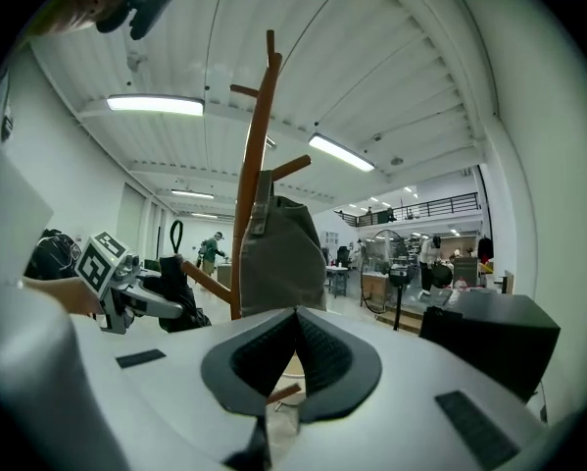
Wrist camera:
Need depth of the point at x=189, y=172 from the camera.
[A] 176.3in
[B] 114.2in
B
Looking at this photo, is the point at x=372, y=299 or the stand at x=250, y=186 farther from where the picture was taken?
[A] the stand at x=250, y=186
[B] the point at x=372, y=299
B
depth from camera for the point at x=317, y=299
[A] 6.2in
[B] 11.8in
A
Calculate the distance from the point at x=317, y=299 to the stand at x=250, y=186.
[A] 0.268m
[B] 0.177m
B
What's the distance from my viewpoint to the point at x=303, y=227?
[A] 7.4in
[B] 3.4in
A
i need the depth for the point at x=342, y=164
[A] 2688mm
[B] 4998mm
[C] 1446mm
A
